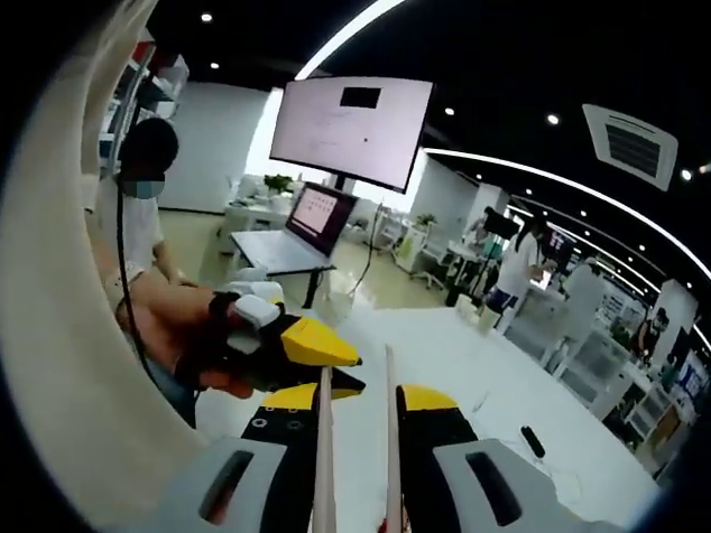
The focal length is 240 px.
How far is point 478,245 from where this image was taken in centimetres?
378.3

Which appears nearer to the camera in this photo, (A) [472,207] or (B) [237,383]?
(B) [237,383]

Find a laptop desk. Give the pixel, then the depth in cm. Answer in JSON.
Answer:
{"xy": [282, 251], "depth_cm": 79.1}

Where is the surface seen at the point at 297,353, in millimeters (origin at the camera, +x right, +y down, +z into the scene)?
(-37, 56, 142)

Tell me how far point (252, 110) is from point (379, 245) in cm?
361.3

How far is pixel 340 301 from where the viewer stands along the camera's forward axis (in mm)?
657

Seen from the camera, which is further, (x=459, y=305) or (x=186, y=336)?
(x=459, y=305)

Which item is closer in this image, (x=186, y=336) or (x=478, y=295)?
(x=186, y=336)

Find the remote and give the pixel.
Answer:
(533, 441)

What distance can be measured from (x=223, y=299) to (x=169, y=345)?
0.067 meters

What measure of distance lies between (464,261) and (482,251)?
1.466 feet

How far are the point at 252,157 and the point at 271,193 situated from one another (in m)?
2.010

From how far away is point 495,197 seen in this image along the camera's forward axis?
521.8 centimetres

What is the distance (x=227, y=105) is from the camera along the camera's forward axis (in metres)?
2.992

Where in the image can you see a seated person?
(136, 223)

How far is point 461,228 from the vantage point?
5.911m

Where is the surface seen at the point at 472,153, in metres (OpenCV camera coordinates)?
(2.292, -2.250, 3.893)

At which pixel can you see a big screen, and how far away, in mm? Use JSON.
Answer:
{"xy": [350, 128], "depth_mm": 645}

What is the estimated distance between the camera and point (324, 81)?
2.083 ft

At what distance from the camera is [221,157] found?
3389mm

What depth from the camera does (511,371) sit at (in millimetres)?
673
